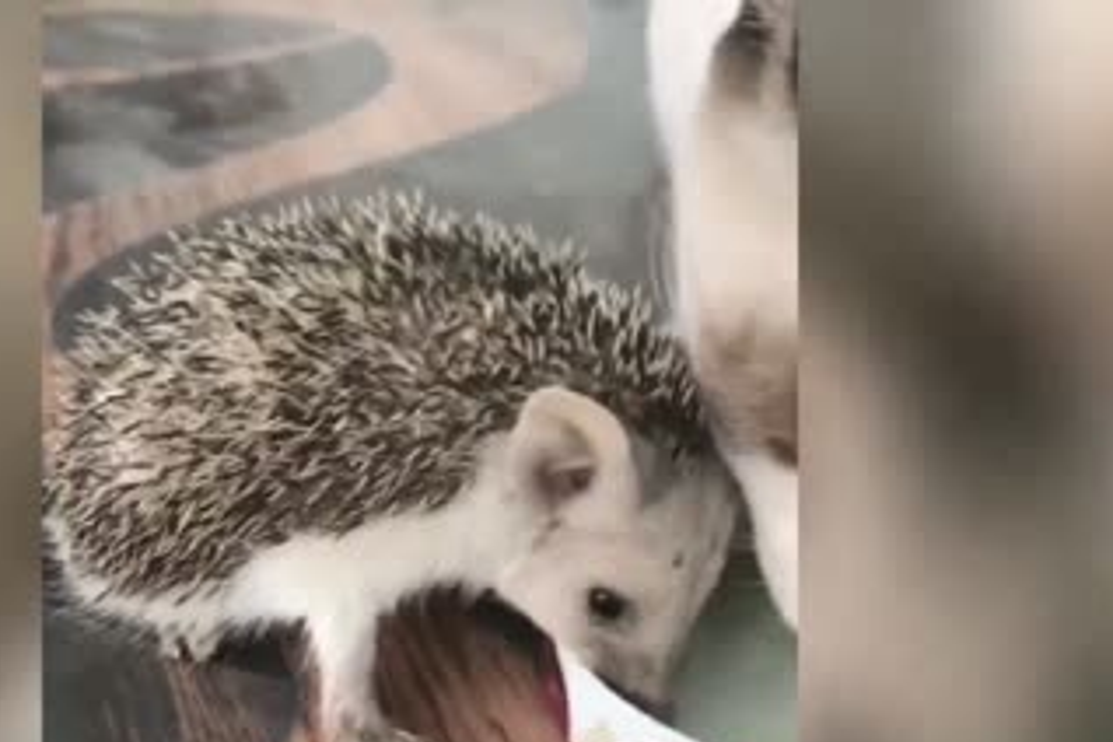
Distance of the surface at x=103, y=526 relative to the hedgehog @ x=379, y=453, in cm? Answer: 6.5
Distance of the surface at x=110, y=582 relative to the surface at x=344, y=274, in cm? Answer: 8.9
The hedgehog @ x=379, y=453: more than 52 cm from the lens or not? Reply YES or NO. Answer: YES.
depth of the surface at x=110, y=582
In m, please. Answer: 0.831
